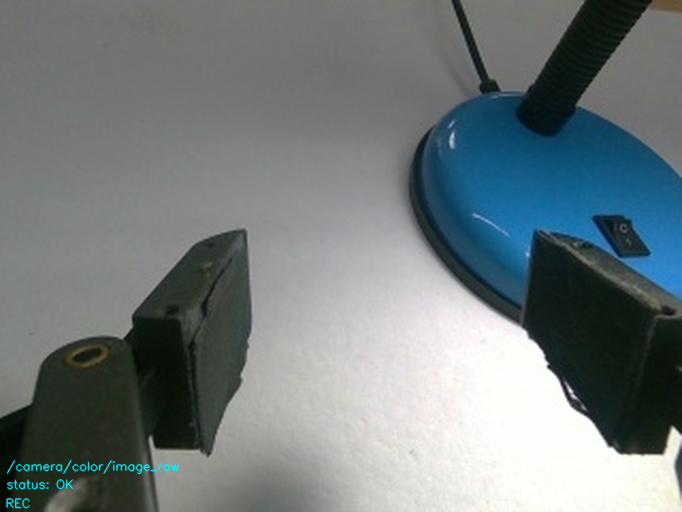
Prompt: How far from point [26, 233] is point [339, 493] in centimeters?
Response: Straight line: 14.0 cm.

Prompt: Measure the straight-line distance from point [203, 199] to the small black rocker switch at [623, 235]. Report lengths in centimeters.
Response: Close to 17.2 cm.

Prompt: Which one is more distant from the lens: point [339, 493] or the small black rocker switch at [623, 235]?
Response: It would be the small black rocker switch at [623, 235].

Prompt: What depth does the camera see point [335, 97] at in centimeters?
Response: It's 25.0 cm away.

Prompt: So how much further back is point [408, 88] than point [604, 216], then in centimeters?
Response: Roughly 7.7 cm.

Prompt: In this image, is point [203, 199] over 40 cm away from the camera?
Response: Nope

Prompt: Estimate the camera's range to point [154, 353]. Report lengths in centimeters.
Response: 6.9 cm, roughly.

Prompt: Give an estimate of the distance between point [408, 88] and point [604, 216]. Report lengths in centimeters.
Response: 13.2 cm

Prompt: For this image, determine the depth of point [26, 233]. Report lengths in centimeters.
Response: About 16.5 cm.

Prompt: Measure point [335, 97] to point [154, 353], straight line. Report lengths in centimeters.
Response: Best guess: 20.9 cm.

